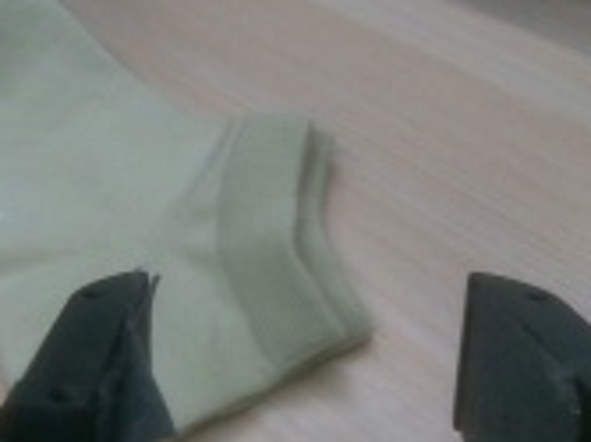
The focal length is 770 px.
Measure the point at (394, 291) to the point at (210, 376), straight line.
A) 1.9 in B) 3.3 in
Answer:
A)
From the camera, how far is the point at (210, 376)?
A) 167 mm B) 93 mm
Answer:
A)
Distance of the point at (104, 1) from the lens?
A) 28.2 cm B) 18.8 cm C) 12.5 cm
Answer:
A)
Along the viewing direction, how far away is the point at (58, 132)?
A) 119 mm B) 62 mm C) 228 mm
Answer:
C)
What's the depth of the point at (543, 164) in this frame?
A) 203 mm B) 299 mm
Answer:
A)
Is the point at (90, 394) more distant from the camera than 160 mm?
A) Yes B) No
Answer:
B)
